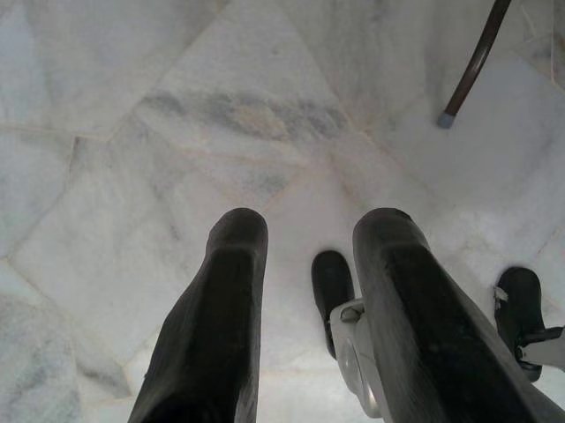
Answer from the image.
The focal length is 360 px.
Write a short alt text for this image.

A gripper's dark fingers above a marble floor, near a person's feet.

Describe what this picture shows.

Two dark gripper fingers point out over a pale, grey-veined marble floor, with a person's dark shoes at the lower right and a thin brown leg or stick with a grey tip at the upper right.

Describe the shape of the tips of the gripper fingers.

The fingertips are rounded.

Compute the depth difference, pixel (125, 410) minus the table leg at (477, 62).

about 11.7 cm

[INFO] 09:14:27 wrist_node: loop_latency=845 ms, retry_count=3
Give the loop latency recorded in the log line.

845 ms

